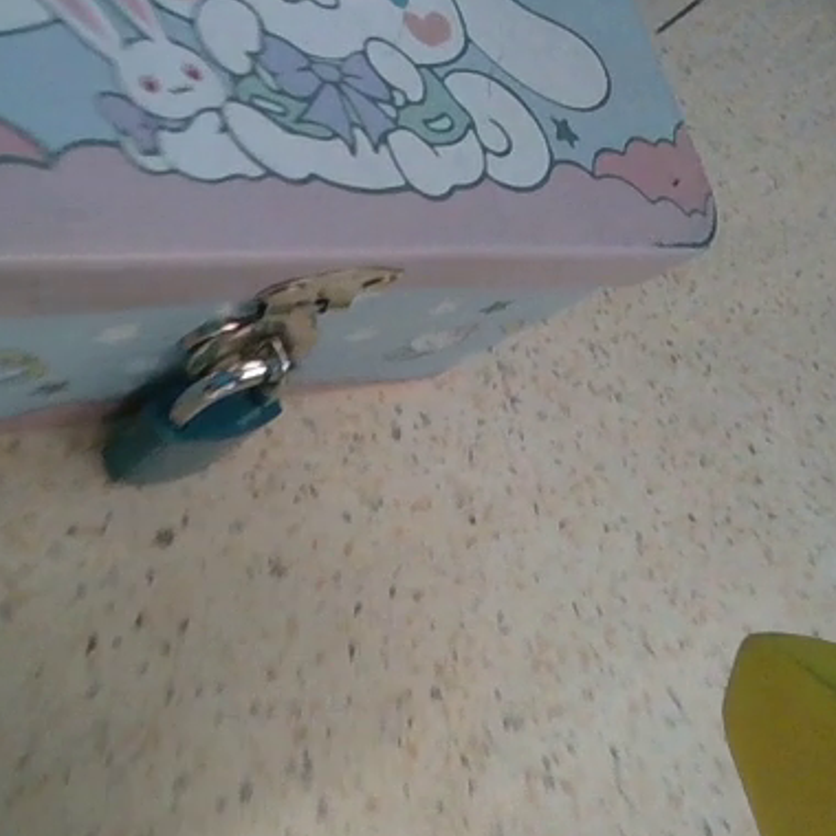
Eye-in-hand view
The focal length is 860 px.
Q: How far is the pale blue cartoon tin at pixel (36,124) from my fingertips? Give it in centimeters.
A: 6.5 centimeters
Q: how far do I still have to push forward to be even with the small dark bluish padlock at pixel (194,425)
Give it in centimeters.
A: 5.2 centimeters
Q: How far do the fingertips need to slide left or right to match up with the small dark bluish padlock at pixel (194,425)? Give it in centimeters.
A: left by 1.9 centimeters
